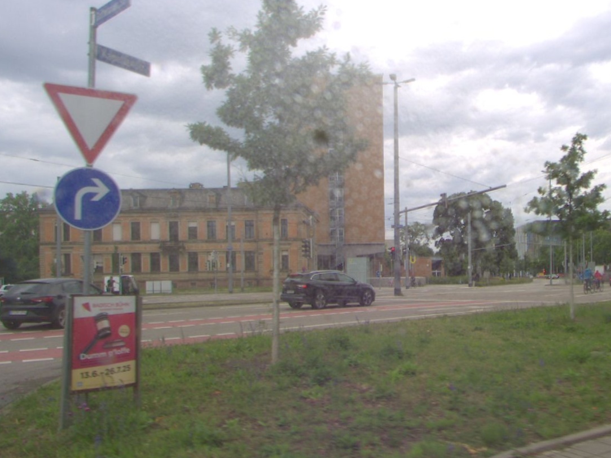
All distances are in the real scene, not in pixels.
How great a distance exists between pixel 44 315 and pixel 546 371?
1427cm

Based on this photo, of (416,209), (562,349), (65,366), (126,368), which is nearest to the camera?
(126,368)

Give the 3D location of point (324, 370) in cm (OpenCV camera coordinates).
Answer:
(25, 173, 697)

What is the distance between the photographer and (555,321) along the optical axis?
13854mm

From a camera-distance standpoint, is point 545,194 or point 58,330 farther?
point 58,330

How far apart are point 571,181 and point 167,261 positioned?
2783 inches

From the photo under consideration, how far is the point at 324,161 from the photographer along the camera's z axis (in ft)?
27.9

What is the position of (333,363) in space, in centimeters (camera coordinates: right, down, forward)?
(41, 186, 785)

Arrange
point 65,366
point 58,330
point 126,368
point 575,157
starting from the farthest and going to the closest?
1. point 58,330
2. point 575,157
3. point 65,366
4. point 126,368

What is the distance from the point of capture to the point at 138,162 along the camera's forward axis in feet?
19.8

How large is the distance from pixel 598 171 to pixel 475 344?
23.7 ft

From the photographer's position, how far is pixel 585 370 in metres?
7.16

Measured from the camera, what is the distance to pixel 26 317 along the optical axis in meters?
16.8

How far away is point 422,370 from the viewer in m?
7.56

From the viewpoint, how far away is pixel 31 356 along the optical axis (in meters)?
11.2

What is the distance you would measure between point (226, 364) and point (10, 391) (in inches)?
110

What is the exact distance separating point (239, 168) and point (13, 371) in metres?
4.87

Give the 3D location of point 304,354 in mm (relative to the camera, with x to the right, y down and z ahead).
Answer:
(-7, 1846, 8434)

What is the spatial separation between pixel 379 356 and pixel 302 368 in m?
1.56

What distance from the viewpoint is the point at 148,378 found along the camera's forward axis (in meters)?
7.44

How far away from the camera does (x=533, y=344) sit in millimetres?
10219

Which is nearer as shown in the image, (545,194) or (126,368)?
(126,368)

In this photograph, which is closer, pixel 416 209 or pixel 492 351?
pixel 492 351
